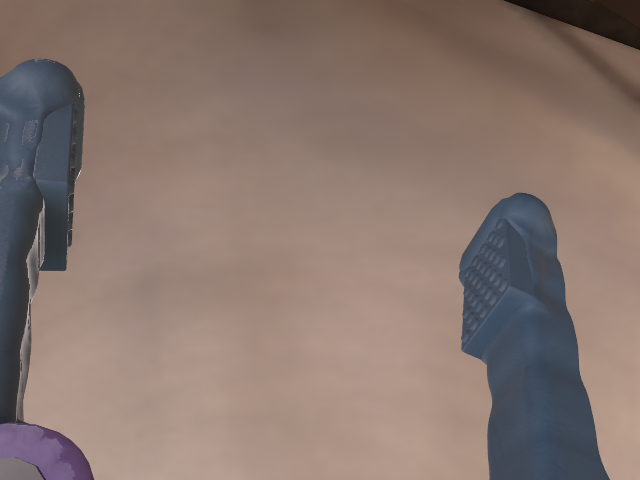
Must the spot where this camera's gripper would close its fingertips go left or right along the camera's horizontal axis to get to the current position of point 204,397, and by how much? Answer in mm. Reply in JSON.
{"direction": "left", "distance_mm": 30}

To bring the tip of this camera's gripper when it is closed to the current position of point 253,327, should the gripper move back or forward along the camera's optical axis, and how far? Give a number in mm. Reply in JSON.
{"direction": "forward", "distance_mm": 57}

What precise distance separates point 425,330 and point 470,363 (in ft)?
0.07

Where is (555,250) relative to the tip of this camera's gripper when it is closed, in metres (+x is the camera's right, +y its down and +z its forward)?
(0.063, 0.018, -0.008)

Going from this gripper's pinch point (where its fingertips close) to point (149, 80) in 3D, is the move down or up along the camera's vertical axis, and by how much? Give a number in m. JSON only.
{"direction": "up", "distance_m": 0.078}

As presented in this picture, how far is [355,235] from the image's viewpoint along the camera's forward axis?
25.6cm

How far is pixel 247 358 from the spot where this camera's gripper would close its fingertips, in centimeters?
7.4

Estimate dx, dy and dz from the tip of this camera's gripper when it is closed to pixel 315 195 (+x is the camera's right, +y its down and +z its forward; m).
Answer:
(0.004, -0.007, 0.137)

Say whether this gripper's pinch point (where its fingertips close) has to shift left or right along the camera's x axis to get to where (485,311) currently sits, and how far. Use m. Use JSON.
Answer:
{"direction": "right", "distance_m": 0.042}

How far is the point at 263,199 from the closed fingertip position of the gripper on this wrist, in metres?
0.12

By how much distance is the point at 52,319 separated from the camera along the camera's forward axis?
0.17 metres

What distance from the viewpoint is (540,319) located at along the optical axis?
0.10 m

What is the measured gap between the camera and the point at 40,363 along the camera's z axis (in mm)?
155

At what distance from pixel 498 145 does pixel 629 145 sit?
203 mm

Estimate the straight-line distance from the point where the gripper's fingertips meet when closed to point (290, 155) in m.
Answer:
0.16

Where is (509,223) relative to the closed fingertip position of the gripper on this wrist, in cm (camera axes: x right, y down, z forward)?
(5.3, 1.2, -0.6)

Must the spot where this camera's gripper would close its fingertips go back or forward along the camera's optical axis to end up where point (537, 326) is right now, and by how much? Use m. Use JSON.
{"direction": "back", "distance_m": 0.031}

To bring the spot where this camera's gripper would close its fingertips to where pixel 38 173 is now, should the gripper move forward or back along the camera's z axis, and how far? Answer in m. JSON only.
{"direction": "back", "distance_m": 0.045}

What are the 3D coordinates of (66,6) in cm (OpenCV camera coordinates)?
(-17.0, -15.7, 35.4)

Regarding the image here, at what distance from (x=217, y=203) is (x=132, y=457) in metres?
0.12
